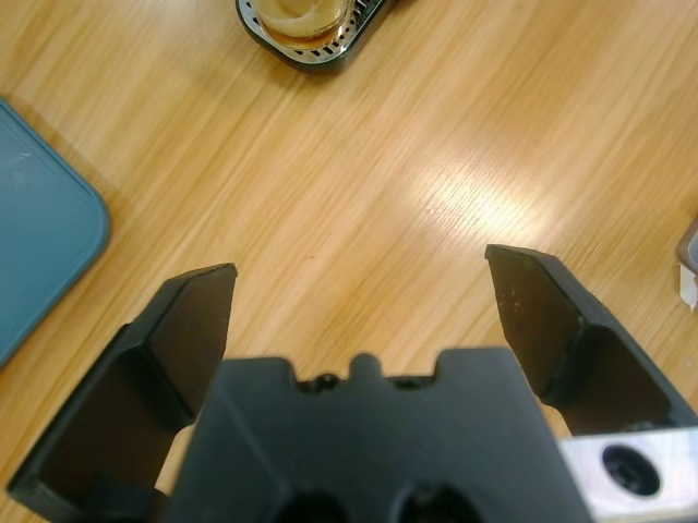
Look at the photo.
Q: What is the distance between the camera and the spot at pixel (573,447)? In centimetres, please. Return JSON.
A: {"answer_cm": 4.7}
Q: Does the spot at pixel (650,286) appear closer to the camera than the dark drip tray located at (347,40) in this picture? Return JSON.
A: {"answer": false}
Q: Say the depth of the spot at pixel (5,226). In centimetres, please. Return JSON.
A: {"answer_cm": 22.6}
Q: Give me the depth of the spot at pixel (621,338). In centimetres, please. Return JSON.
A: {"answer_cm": 6.7}
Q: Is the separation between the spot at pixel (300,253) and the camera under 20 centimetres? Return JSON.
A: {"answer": false}
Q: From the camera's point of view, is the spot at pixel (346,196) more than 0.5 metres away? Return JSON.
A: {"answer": false}
